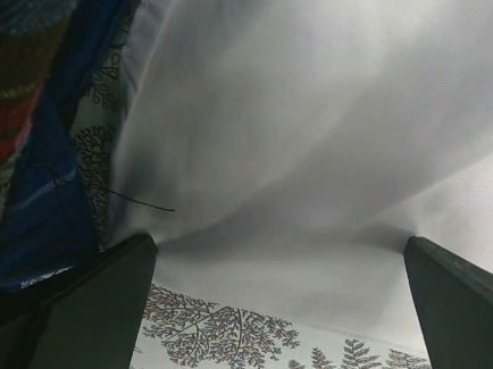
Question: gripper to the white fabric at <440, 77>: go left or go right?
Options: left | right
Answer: right

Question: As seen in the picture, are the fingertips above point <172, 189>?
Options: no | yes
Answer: no

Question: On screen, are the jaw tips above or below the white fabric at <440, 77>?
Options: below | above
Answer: below

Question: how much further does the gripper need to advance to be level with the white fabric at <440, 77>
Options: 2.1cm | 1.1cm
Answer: 2.1cm

